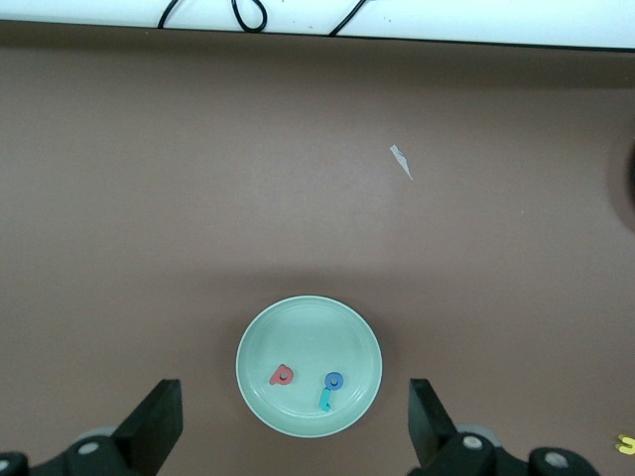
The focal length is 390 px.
(1) Estimate the straight-line distance from the gripper tips to the round mint-green plate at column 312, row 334. Reply in plain English.
Solution: The round mint-green plate sits 0.379 metres from the gripper's fingertips.
